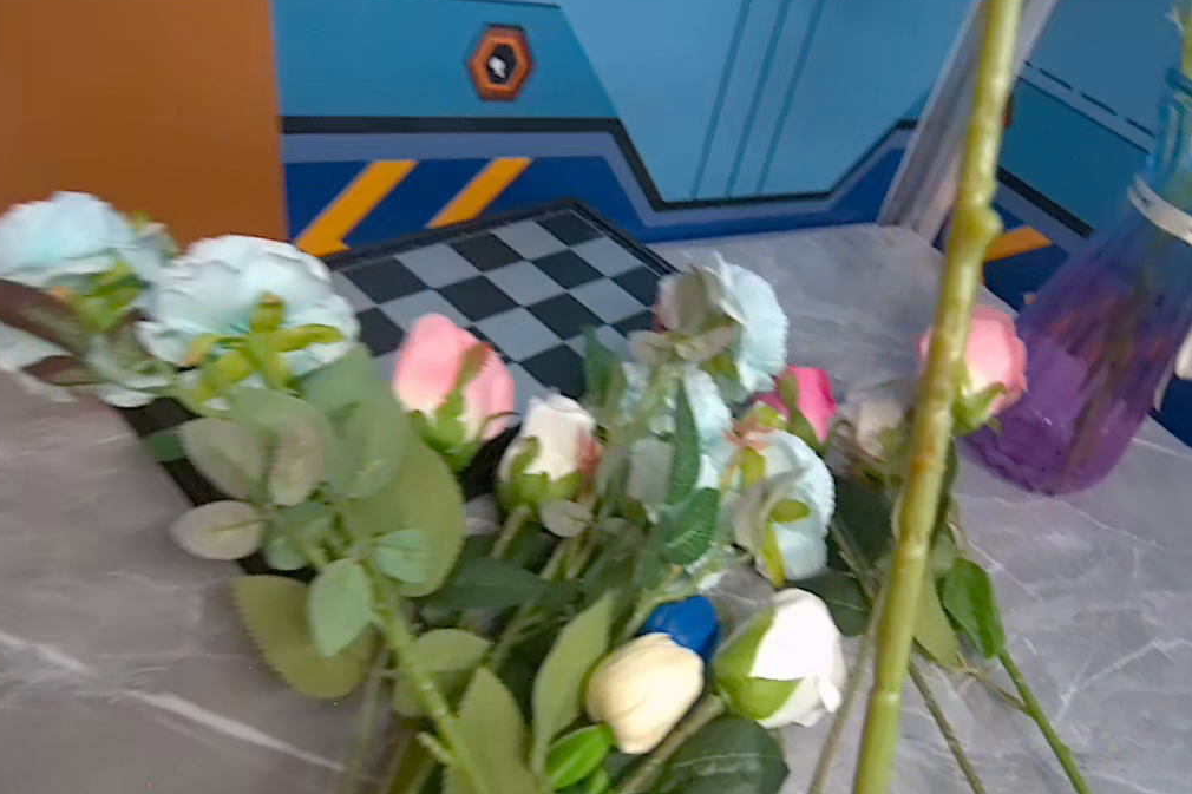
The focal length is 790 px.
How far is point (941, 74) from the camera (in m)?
0.71
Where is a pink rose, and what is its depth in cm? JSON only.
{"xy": [456, 386], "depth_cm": 32.5}
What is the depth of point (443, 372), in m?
0.33
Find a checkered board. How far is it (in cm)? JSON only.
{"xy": [542, 273], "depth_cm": 48.3}
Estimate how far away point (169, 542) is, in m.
0.34
